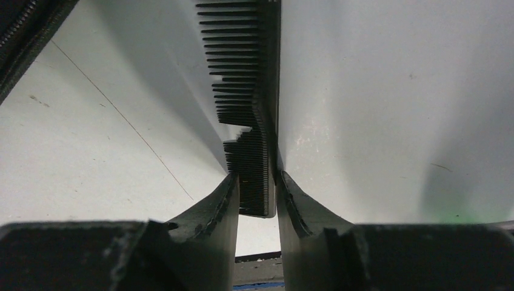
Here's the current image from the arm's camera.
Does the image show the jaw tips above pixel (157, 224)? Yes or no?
yes
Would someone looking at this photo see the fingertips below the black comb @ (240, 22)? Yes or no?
yes
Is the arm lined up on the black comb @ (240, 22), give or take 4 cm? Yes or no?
no
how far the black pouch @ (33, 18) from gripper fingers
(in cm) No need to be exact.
approx. 11 cm
